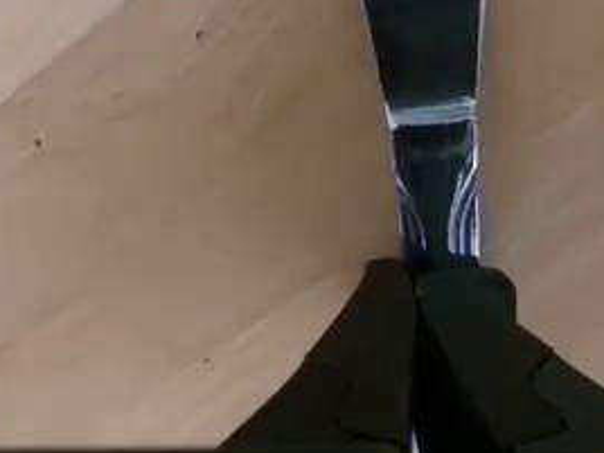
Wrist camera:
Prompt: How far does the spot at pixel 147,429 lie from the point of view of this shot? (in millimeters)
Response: about 110 millimeters

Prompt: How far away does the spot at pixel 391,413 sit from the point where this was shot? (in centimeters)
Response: about 6.4 centimeters

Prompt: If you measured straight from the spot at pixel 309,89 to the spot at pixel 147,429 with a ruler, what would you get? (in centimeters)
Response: about 5.6 centimeters

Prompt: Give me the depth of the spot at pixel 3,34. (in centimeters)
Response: about 8.5 centimeters

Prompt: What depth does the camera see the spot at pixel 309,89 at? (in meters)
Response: about 0.086 meters

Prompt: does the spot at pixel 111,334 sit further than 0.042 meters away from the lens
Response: yes

